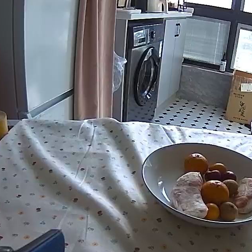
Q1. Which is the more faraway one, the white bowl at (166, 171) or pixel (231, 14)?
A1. Pixel (231, 14) sits farther back.

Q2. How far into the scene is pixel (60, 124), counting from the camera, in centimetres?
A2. About 65cm.

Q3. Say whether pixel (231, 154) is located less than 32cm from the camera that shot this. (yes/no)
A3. No

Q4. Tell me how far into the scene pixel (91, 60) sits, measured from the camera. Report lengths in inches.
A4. About 53in from the camera.

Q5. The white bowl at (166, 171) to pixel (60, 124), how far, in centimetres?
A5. Around 29cm.

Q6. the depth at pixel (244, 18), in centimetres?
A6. The depth is 258cm.

